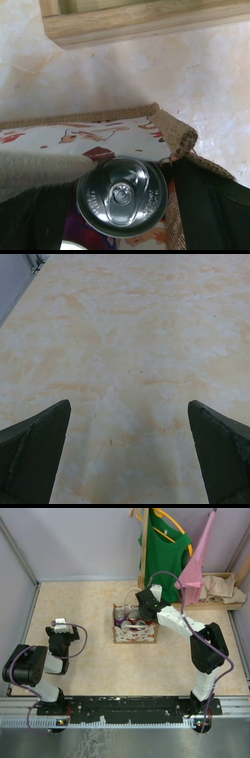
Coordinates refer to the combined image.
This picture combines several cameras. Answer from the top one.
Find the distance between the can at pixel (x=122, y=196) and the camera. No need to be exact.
Roughly 130 millimeters.
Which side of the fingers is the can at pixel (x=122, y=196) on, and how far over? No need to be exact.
It's 1 millimeter left.
